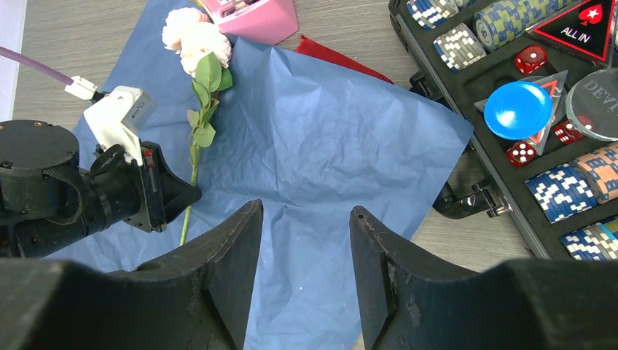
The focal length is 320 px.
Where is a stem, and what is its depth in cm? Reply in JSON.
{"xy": [194, 165], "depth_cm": 43.7}
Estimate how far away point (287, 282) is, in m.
0.38
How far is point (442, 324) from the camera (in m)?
0.05
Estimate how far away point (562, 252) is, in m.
0.25
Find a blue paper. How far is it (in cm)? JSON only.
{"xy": [333, 142], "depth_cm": 34.2}
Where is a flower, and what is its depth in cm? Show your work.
Pixel: (202, 39)
Edges: (180, 54), (228, 40)
Span in pixels = sqrt((228 - 180)^2 + (54 - 40)^2) = 50 px
Physical span ≈ 6.6 cm
Distance = focal length * physical span / span in pixels = 320 * 6.6 / 50 = 42.2 cm
